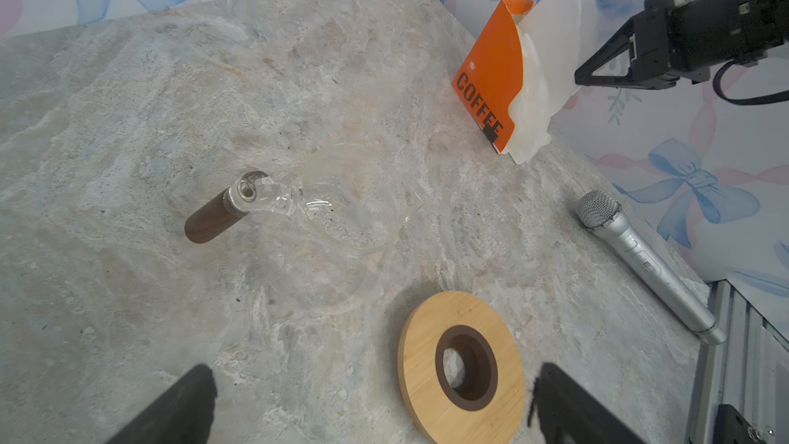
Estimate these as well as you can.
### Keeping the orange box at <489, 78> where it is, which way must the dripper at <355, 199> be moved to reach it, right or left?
Right

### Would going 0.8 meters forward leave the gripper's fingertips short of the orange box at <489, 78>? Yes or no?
No

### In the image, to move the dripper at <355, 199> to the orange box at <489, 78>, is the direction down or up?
Up

